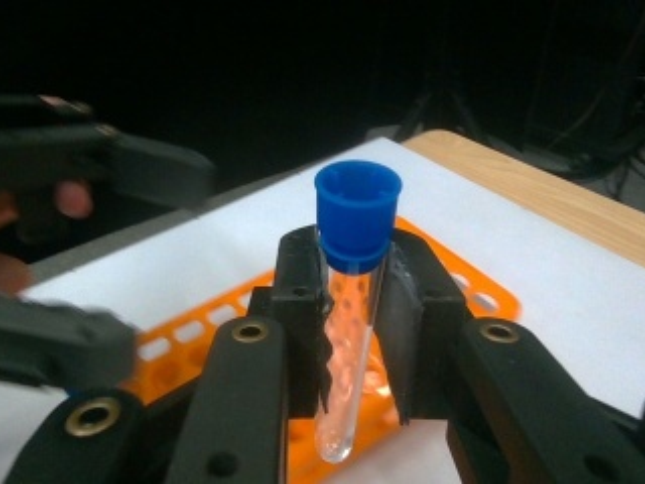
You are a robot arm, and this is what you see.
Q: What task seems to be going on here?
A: A gripper seems to be moving a capped test tube to or from a rack.
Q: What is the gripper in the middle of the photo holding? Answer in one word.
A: Tube
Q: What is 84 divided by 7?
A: 84 divided by 7 is 12.
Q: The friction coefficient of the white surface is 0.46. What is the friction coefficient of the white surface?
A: The friction coefficient of the white surface is 0.46.
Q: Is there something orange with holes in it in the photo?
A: Yes, there is an orange object with rows of holes in it.
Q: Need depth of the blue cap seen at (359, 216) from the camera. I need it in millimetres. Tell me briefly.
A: Roughly 72 mm from the viewpoint.
